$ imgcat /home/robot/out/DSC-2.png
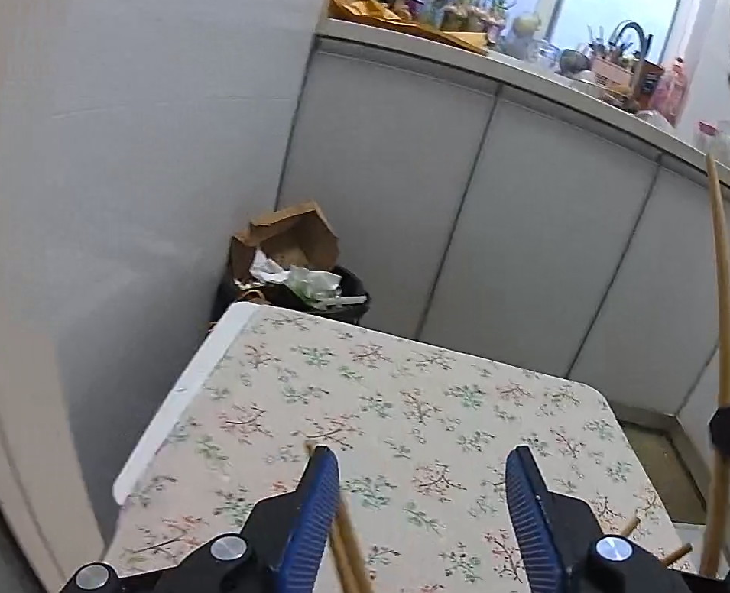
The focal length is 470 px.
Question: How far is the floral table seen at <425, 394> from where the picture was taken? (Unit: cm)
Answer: 58

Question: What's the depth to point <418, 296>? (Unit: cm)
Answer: 111

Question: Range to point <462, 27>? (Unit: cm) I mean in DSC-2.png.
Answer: 135

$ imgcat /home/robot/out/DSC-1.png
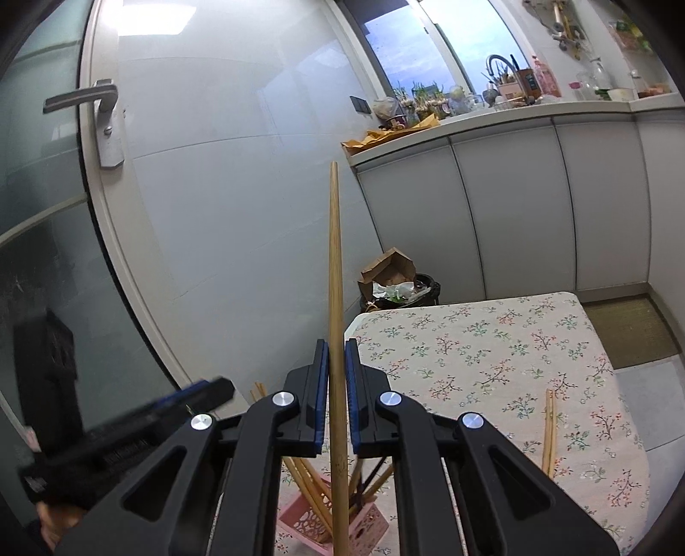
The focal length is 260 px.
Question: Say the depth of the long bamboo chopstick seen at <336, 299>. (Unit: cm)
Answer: 14

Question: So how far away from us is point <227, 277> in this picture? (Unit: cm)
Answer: 55

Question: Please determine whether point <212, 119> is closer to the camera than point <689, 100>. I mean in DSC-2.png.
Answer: Yep

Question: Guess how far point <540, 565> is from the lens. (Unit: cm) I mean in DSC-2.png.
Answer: 8

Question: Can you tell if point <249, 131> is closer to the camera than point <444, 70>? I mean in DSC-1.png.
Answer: Yep

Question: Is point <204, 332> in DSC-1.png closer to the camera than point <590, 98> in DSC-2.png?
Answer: Yep

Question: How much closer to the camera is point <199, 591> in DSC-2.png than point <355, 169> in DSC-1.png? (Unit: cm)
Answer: 94

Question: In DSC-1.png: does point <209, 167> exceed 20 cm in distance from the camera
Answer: Yep

